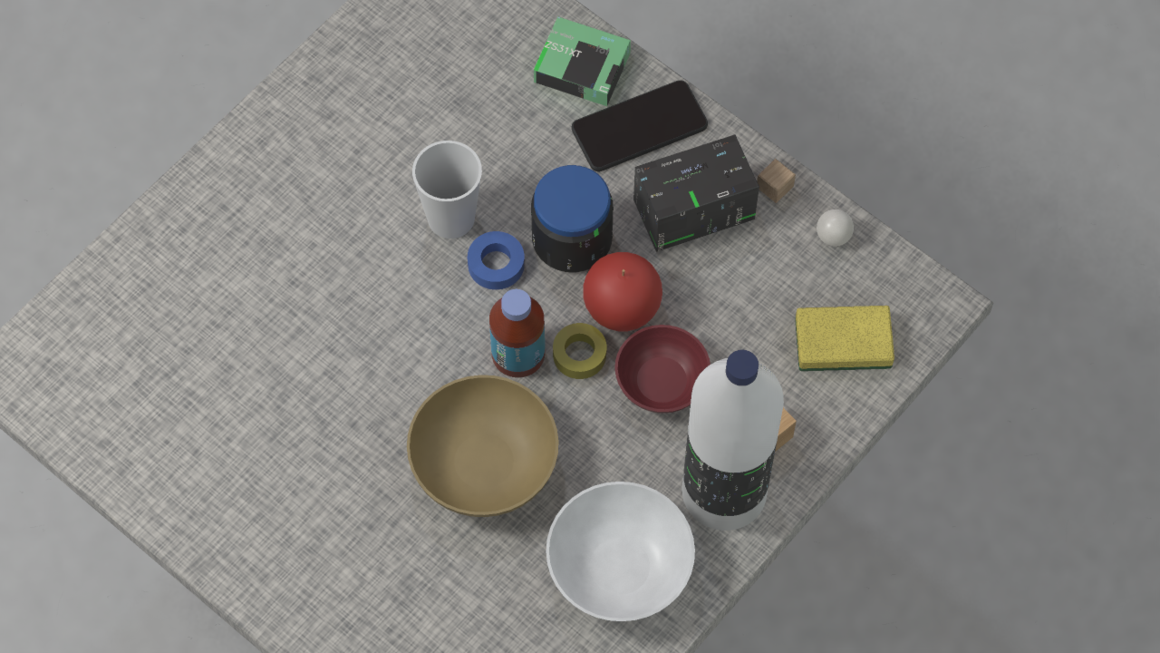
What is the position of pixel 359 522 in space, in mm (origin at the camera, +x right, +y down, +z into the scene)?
(-227, 202, 2640)

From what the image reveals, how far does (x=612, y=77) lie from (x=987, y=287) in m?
0.831

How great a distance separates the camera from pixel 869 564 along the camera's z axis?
10.766 ft

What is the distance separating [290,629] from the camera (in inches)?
101.95

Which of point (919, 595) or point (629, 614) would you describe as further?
point (919, 595)

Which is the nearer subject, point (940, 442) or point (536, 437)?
point (536, 437)

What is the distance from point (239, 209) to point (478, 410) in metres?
0.361

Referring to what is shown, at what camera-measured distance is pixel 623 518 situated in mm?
2630

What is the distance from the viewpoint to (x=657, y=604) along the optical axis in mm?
2573

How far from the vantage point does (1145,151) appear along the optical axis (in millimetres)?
3547

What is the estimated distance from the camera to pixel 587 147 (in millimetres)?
2824

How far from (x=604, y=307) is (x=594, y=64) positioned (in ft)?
1.042

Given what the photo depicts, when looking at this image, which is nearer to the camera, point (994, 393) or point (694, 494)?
point (694, 494)

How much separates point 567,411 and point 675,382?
0.388ft

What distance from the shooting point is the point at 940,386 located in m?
3.390

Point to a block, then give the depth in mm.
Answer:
[776, 180], 2782 mm

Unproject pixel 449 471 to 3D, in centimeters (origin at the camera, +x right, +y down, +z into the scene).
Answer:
(-13.6, 15.0, 266.0)

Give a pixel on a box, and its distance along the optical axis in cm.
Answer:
(582, 61), 284.9 cm

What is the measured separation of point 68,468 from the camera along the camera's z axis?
266.5 centimetres
